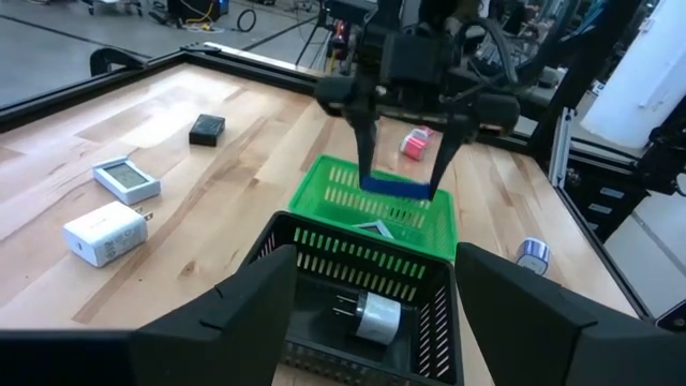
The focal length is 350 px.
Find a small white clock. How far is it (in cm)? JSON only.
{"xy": [127, 178], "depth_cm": 34.6}
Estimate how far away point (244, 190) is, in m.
0.393
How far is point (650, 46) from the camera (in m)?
3.363
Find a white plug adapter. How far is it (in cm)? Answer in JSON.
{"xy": [376, 317], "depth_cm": 25.6}
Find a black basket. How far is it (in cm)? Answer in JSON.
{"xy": [435, 332], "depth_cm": 25.0}
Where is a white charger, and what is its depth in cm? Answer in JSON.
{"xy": [104, 232], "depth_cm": 26.6}
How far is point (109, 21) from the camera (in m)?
3.433
